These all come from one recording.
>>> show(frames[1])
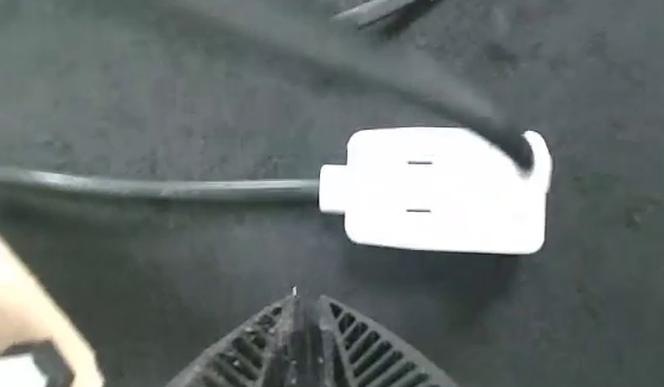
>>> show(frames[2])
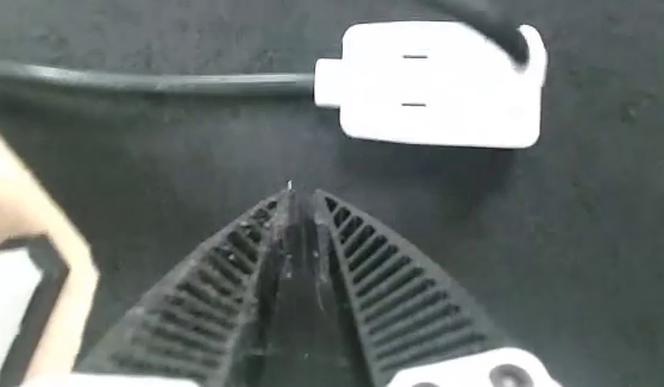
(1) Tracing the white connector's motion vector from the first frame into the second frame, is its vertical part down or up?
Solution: up
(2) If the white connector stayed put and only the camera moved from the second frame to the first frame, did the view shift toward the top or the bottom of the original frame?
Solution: the top
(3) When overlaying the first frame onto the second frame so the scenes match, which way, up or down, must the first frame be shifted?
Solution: up
